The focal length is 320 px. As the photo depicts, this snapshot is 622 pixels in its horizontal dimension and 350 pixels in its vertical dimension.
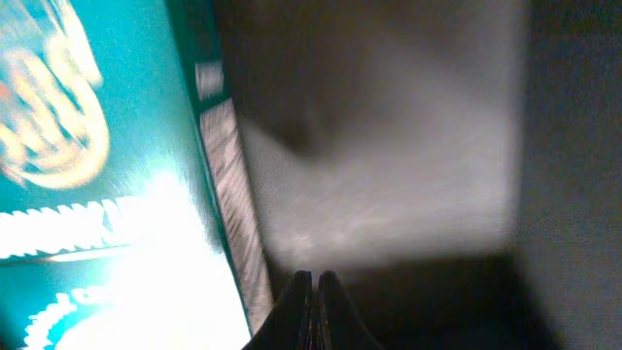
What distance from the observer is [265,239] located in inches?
5.50

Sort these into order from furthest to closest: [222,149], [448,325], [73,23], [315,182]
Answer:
1. [448,325]
2. [315,182]
3. [222,149]
4. [73,23]

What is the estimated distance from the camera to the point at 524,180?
0.397 ft

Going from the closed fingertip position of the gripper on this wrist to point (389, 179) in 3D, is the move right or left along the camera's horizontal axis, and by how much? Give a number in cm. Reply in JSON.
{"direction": "right", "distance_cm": 3.2}

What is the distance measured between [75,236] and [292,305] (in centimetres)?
7.0

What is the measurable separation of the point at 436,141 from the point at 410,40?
4.0cm

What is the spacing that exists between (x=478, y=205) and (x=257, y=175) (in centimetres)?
9.6

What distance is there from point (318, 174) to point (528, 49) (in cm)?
8.6

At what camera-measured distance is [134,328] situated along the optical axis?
0.344ft

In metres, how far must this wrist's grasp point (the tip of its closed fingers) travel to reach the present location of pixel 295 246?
0.05

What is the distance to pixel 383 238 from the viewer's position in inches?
5.56

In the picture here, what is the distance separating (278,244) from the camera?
0.462 feet

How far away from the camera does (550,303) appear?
4.62 inches

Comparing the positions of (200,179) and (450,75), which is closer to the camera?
(200,179)

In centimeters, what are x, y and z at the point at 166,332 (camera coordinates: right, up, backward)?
(-5.0, -5.3, -10.6)

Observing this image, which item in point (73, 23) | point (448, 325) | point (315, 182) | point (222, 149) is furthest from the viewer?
point (448, 325)

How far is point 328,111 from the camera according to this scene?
4.78 inches

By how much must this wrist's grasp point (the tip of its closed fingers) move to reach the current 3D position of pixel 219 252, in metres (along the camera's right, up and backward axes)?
(-0.028, 0.010, 0.000)

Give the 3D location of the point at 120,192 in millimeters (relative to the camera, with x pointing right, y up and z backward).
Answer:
(-54, -5, -87)

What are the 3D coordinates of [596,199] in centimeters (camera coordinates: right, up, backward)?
(8.1, -0.7, -8.9)

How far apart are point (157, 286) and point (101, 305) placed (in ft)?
0.07

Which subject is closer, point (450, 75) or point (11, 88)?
point (11, 88)

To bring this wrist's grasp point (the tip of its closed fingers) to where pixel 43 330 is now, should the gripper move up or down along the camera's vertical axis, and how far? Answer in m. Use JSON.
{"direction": "down", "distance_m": 0.018}

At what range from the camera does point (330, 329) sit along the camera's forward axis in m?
0.06

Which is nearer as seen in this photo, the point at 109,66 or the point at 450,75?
the point at 109,66

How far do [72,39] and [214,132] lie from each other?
3.9cm

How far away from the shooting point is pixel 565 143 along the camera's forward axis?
97 mm
